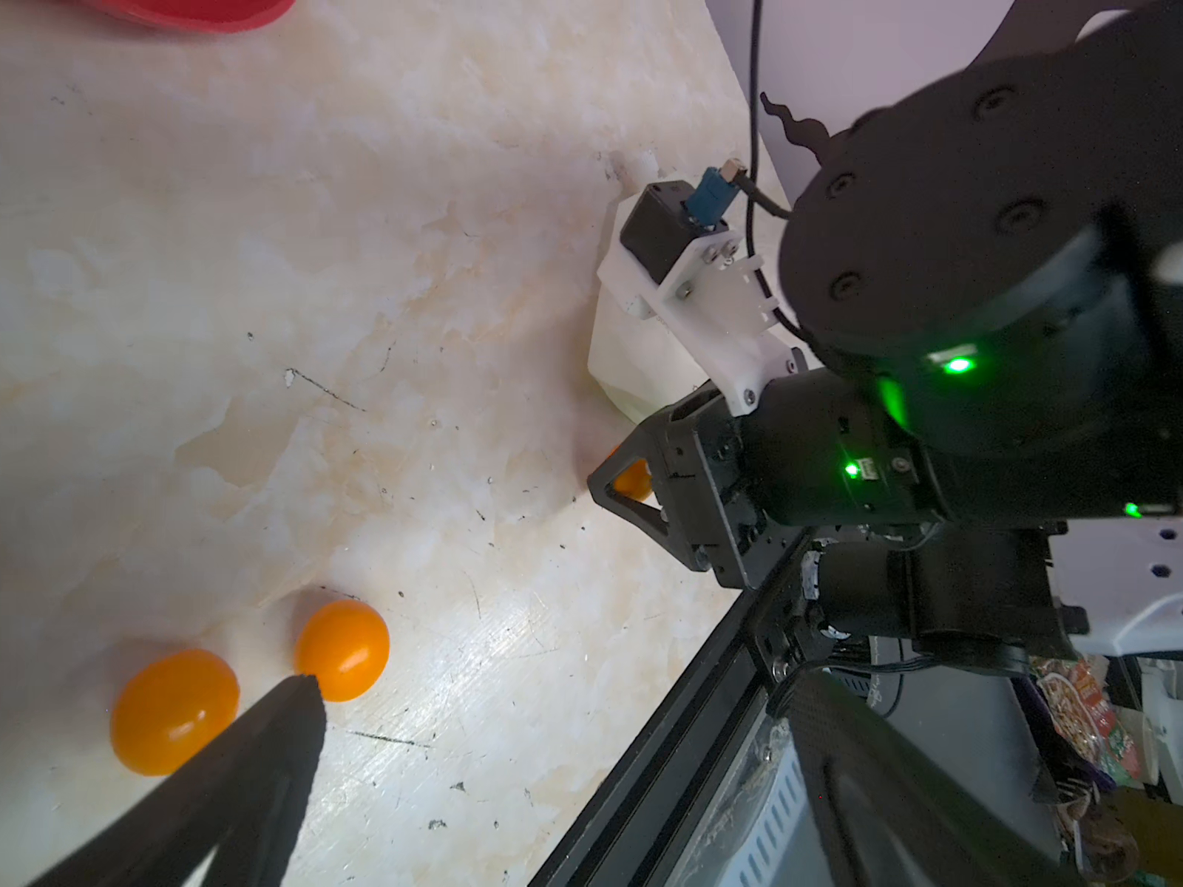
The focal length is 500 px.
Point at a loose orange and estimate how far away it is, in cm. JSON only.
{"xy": [344, 648], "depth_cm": 17.6}
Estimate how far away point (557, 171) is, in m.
0.331
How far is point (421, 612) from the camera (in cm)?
22.0
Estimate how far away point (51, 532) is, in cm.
15.8
